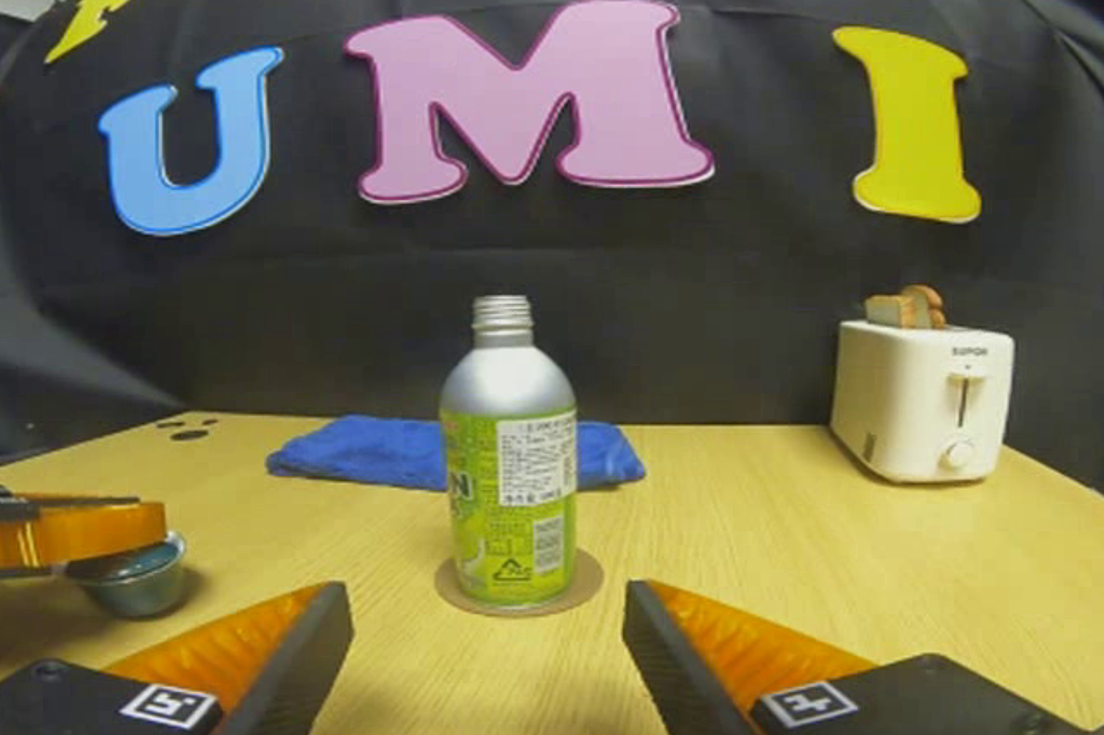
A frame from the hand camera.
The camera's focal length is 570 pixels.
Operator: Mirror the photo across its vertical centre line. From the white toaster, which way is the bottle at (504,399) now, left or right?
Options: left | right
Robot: right
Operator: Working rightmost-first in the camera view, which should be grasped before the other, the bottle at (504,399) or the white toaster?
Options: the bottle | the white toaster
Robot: the white toaster
